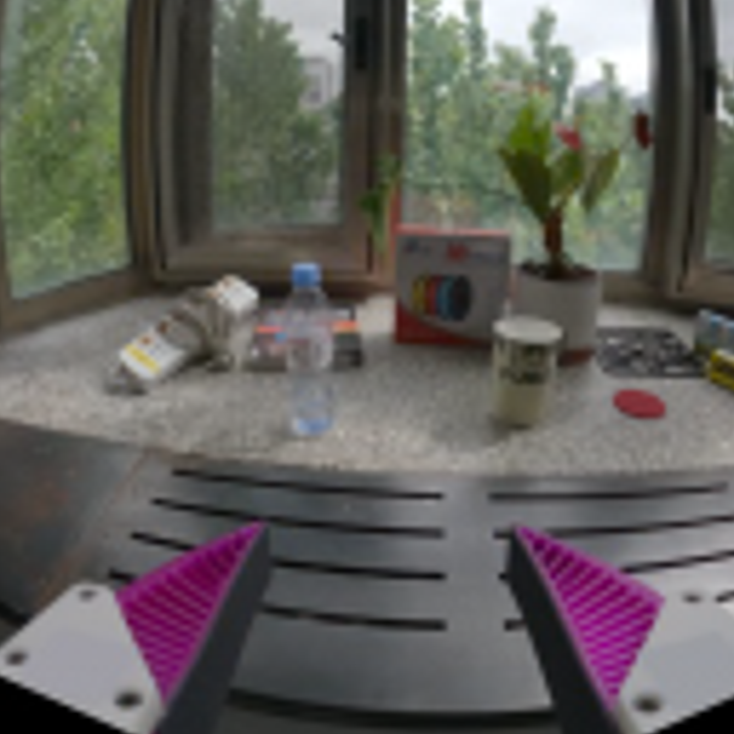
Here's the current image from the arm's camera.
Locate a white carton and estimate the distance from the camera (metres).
(157, 358), 0.761 meters
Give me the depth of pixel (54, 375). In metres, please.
0.790 meters
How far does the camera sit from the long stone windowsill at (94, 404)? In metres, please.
0.703 meters
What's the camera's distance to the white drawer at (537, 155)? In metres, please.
This photo doesn't show any white drawer.
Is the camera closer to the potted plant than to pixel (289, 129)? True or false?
true
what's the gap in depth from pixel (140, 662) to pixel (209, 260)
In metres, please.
1.097 meters
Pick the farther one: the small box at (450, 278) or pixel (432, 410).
the small box at (450, 278)
